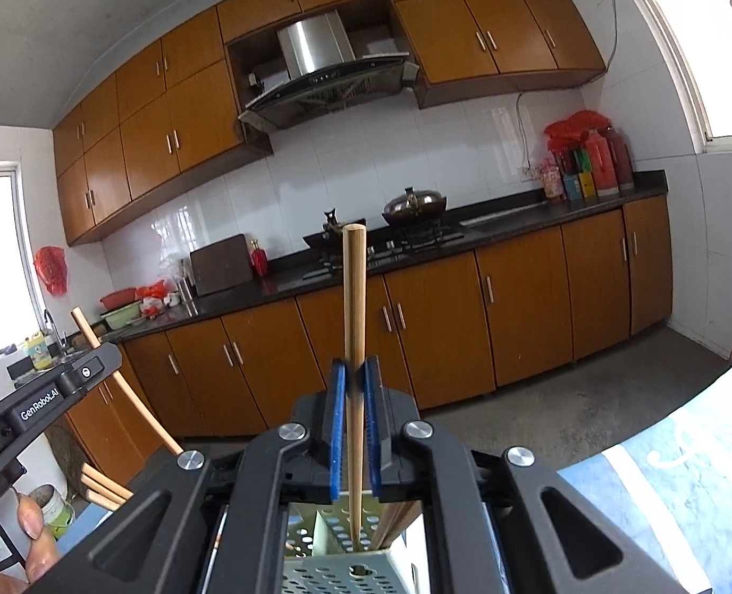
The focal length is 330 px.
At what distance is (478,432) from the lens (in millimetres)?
1236

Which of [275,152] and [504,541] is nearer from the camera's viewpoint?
[504,541]

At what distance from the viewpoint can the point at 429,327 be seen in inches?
52.38

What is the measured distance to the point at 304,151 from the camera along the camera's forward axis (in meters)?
1.715

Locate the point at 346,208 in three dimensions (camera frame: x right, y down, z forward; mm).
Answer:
(-108, -495, 1780)

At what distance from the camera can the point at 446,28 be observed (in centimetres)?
115.3

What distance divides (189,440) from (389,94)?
7.702ft

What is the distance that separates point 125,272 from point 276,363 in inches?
63.53

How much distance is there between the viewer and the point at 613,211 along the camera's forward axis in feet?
3.702

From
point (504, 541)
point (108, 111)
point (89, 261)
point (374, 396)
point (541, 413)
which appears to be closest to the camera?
point (504, 541)

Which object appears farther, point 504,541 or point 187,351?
point 187,351

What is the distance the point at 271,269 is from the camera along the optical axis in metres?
1.865

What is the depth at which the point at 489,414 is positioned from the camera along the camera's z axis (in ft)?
4.335

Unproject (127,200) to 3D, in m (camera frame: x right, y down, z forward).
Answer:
(-1.387, -0.553, 1.477)

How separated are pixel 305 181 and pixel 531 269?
4.174 feet

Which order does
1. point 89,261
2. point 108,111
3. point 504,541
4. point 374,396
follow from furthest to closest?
point 89,261 > point 108,111 > point 374,396 > point 504,541

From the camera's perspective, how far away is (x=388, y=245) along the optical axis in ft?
4.742

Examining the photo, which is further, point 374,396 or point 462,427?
point 462,427

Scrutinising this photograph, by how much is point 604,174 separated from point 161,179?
2327 mm

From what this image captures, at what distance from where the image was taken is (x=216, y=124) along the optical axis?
52.86 inches

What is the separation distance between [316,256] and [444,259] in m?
0.836

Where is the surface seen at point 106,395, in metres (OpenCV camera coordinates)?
(-1.348, 0.535, 1.258)

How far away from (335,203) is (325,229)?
1.519 feet
